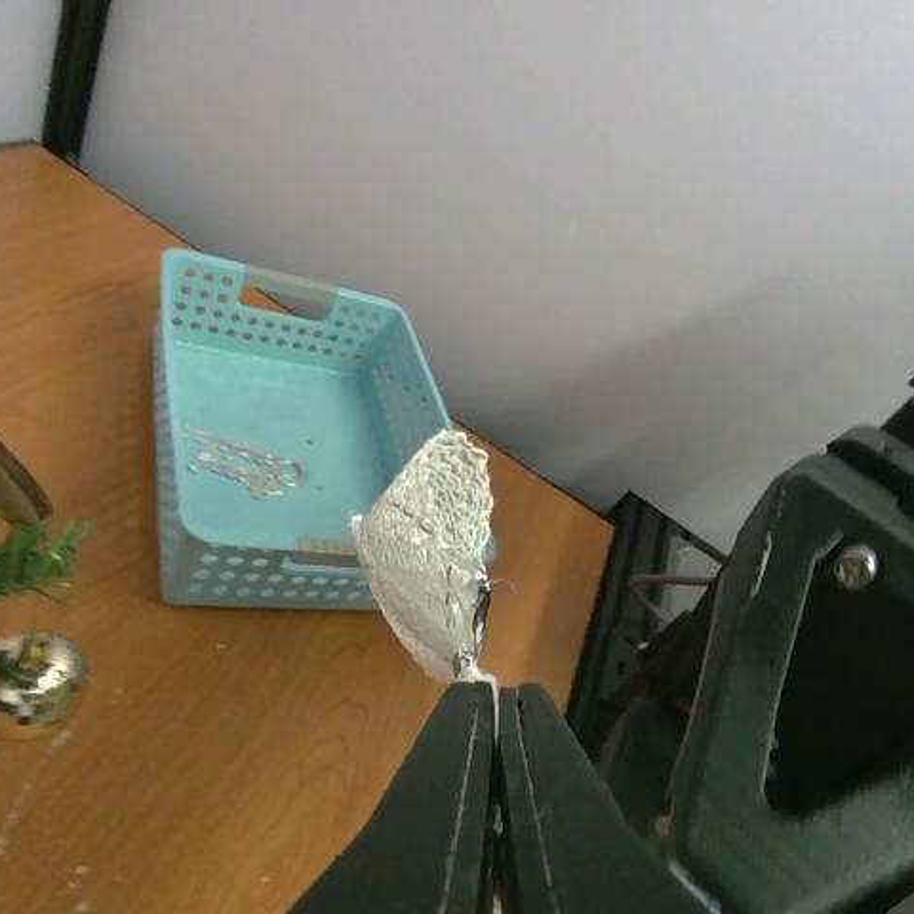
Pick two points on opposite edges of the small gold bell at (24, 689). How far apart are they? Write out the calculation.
Actual size ≈ 3.7 cm
Edges: (7, 738), (46, 633)
Apparent size = √((46 - 7)² + (738 - 633)²) = 112 px
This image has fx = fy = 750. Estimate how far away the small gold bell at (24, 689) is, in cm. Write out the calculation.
Depth = focal length × actual size / apparent size = 750 × 3.7 / 112 = 24.8 cm
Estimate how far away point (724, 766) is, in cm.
10.5
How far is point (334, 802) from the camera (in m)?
0.42
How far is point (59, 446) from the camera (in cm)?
50.0
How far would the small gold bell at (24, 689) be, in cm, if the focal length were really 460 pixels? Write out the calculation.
Depth = focal length × actual size / apparent size = 460 × 3.7 / 112 = 15.2 cm
